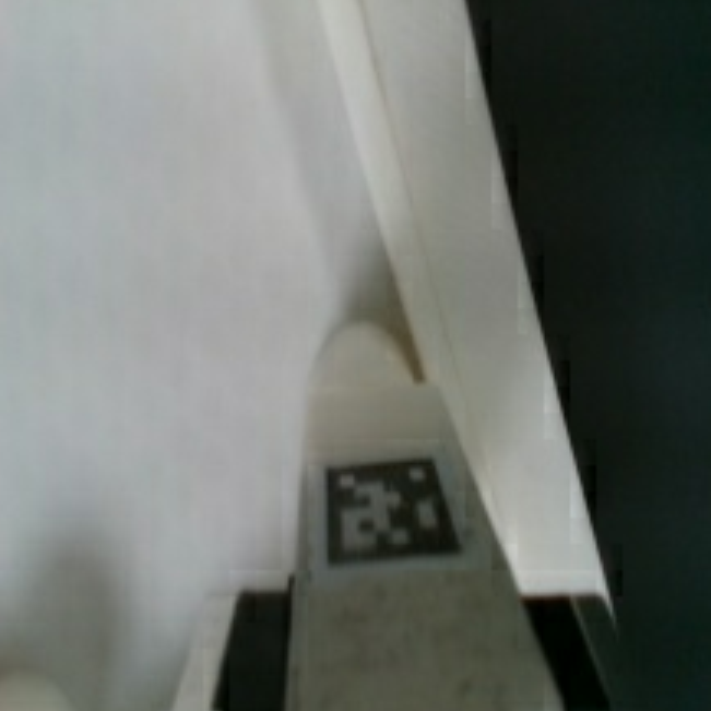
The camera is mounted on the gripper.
For the spot at pixel <14, 692> versus the spot at pixel <552, 443>, closer to the camera is the spot at pixel <552, 443>.
The distance from the camera to the spot at pixel <165, 237> is 13.8 centimetres.
Of the leg located at <466, 257> and the spot at pixel <689, 44>, the one in front from the camera's view is the leg located at <466, 257>.
The Euclidean distance from the leg located at <466, 257> to the spot at pixel <14, 692> measures 14.3 centimetres.
